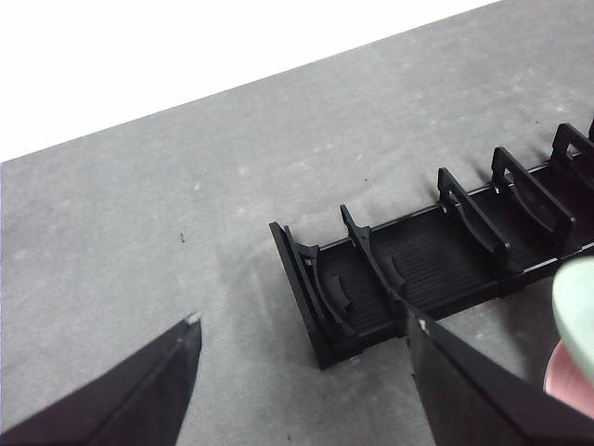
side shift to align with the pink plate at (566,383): 0.21 m right.
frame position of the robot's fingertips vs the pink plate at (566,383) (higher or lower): Higher.
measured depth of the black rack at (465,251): 0.43 m.
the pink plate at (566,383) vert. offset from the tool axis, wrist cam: 0.16 m down.
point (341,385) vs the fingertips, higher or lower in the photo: Lower.
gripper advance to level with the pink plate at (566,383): 0.16 m.
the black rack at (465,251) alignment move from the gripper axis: 0.16 m right, 0.11 m down.
